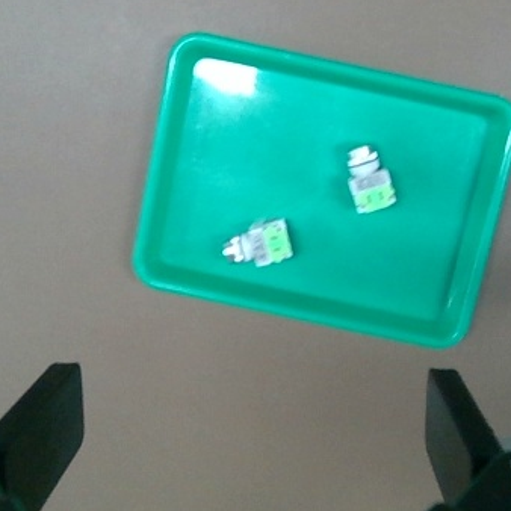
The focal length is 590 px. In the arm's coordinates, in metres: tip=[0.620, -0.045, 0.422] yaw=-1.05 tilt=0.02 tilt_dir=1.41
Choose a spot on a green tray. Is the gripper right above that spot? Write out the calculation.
Green tray: pixel (259, 129)
Where the gripper would land: (289, 211)
Gap right in the picture: about -0.029 m
Gap up in the picture: about 0.084 m
Picture right, in the arm's axes = (cos(yaw), sin(yaw)) = (cos(-1.05), sin(-1.05)) = (0.498, -0.867)
Picture up, in the arm's axes = (-sin(yaw), cos(yaw)) = (0.867, 0.498)
Move = gap right * picture right + gap up * picture up = -0.029 * (0.498, -0.867) + 0.084 * (0.867, 0.498) = (0.058, 0.067) m
Target = tip + move = (0.620, -0.045) + (0.058, 0.067) = (0.678, 0.022) m
Length of the move = sqrt(0.058^2 + 0.067^2) = 0.089 m
Lined up (within 0.02 m)? 0.089 >= 0.02, so no
